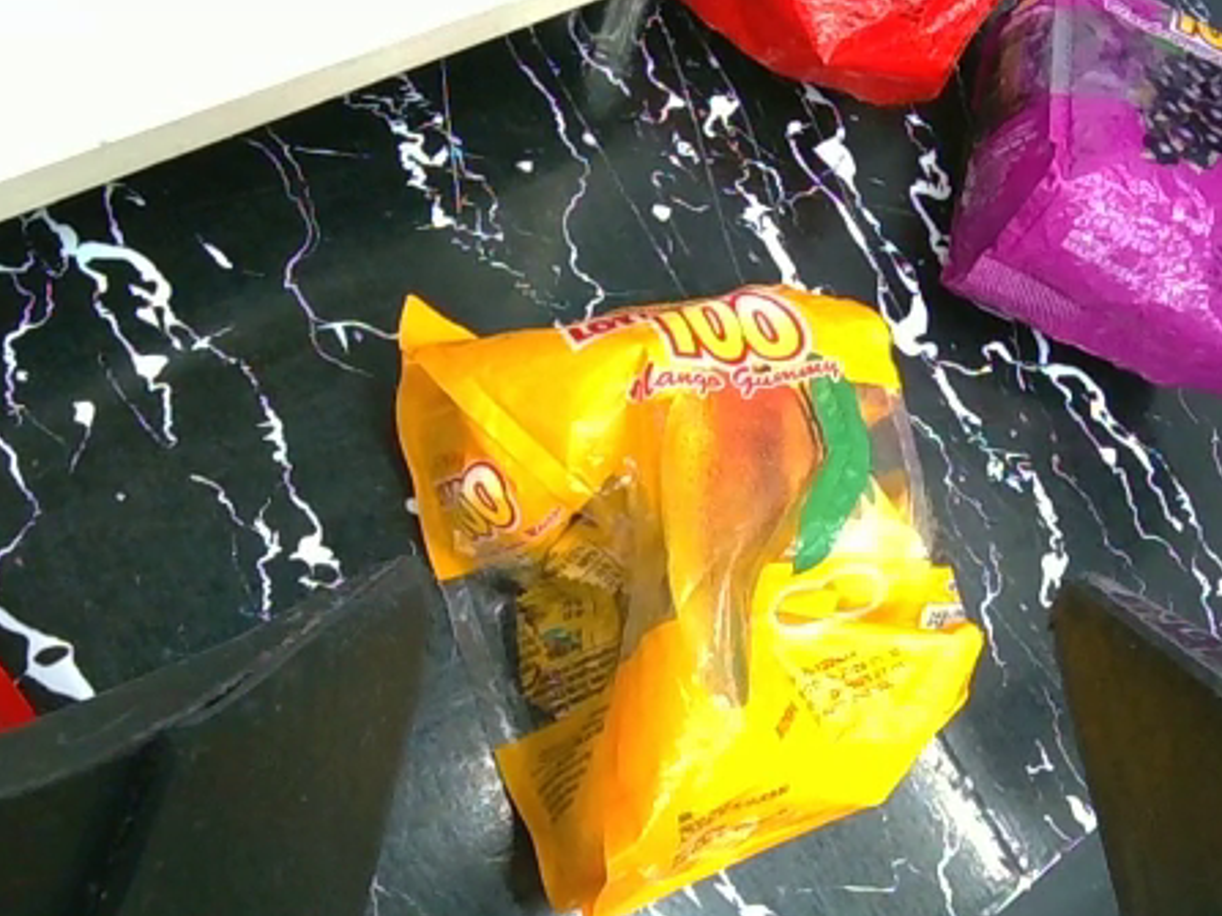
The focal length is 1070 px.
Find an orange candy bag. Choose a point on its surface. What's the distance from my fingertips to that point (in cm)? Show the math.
Where the fingertips would meet: pixel (747, 597), depth ≈ 14.9 cm
Orange candy bag: pixel (676, 509), depth ≈ 24.3 cm
Forward = object depth - fingertip depth = 24.3 - 14.9 = 9.4 cm
Right of the fingertips ≈ -1.7 cm
Down from the fingertips ≈ -0.8 cm
Total distance = √(forward² + right² + down²) = √(9.4² + (-1.7)² + (-0.8)²) = 9.6 cm
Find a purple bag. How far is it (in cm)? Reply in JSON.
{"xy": [1149, 200], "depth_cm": 35.6}
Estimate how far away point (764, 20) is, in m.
0.374
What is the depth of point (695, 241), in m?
0.376
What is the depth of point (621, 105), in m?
0.384
